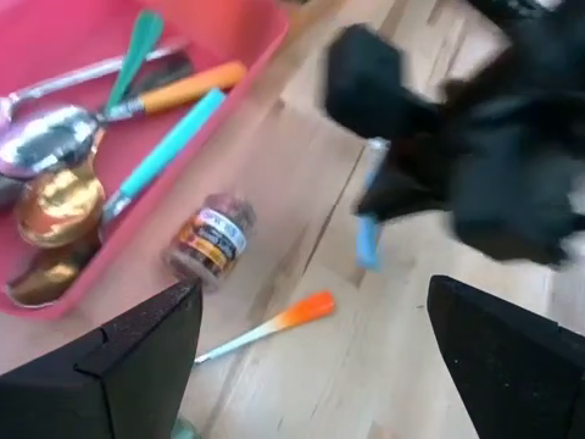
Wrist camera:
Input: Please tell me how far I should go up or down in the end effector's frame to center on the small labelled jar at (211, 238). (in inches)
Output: 1.2 in down.
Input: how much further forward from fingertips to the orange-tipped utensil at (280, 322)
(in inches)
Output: ~5.1 in.
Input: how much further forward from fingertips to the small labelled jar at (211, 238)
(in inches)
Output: ~4.5 in.
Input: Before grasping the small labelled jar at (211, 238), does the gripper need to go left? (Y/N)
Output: Y.
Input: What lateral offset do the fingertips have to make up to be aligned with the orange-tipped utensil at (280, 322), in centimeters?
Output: 1.1 cm left.
